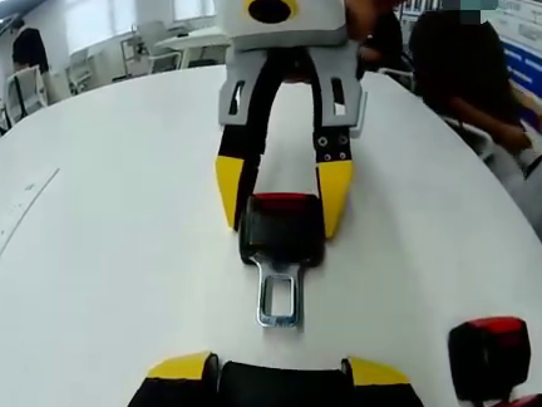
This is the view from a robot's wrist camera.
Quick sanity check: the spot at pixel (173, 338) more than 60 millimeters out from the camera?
yes
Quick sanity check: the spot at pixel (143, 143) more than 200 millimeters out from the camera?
yes
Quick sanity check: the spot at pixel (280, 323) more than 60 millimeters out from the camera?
yes
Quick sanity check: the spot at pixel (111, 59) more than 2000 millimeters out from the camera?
yes
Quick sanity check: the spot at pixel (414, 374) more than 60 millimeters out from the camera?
yes
